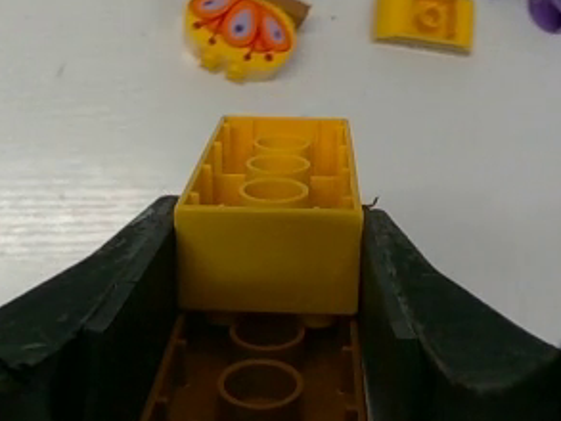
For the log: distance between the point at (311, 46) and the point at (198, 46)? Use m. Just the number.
0.074
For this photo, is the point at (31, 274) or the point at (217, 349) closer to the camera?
point at (217, 349)
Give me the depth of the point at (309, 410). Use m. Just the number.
0.116
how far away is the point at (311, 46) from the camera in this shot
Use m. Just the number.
0.443
